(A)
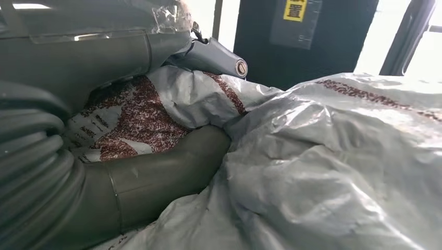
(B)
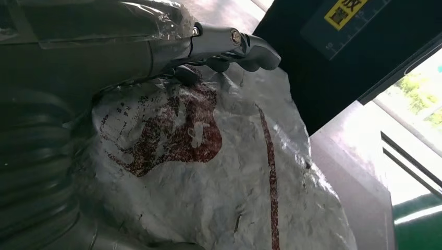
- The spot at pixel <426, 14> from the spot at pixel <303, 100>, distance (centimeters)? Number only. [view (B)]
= 14.4
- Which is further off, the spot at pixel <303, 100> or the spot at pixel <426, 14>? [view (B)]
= spot at pixel <303, 100>
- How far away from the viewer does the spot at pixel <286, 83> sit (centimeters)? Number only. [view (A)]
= 29.4
